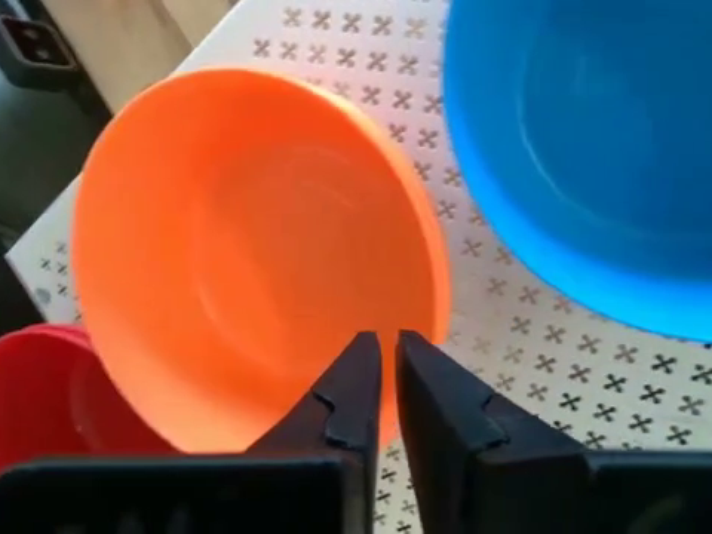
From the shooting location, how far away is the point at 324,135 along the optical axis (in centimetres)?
14.8

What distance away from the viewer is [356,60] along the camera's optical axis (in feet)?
0.535

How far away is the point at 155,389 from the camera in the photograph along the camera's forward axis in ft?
0.518

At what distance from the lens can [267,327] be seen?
0.178 metres

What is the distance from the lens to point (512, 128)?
14.3cm

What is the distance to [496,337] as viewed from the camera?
171 millimetres

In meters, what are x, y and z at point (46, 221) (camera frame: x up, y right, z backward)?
(0.022, -0.154, -0.235)

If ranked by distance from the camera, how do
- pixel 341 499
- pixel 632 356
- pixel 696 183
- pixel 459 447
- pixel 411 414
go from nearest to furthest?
pixel 341 499 < pixel 459 447 < pixel 411 414 < pixel 696 183 < pixel 632 356

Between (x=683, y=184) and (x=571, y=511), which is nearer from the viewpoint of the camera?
(x=571, y=511)

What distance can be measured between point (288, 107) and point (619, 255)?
0.338ft

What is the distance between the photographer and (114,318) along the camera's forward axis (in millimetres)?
156

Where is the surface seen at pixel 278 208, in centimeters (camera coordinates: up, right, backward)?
(2.0, -2.7, -16.9)

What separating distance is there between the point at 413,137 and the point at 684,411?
0.126 metres

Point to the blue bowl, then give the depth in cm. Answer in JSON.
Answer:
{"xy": [634, 149], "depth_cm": 14.2}

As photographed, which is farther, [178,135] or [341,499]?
[178,135]

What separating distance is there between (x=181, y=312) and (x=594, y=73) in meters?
0.155

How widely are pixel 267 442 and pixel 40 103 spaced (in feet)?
2.028

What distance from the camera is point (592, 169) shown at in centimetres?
14.6

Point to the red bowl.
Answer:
(25,401)
